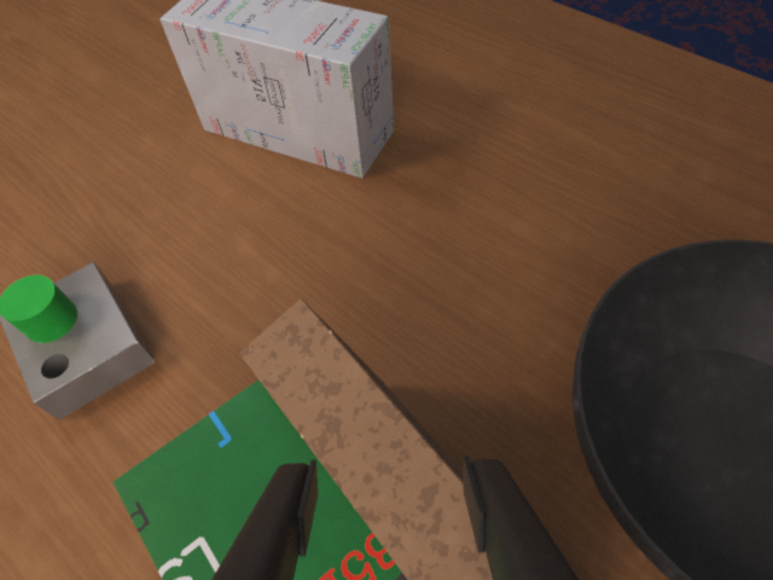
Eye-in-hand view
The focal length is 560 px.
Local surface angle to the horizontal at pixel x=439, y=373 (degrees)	0
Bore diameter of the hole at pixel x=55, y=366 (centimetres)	1.4
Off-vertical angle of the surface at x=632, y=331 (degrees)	44
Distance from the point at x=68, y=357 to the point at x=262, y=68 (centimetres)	19.7
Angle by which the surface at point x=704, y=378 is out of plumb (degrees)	90
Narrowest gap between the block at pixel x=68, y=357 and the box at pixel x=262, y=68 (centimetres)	13.8
